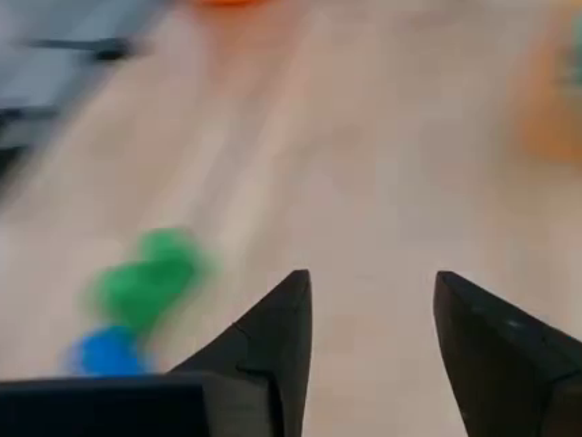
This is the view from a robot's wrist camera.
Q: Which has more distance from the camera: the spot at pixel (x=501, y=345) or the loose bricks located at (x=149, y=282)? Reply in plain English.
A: Farther: the loose bricks located at (x=149, y=282)
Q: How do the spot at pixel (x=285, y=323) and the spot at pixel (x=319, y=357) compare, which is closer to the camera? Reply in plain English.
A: The spot at pixel (x=285, y=323), by the look of it.
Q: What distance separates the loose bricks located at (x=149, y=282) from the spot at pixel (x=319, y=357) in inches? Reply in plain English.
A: They're about 4.2 in apart.
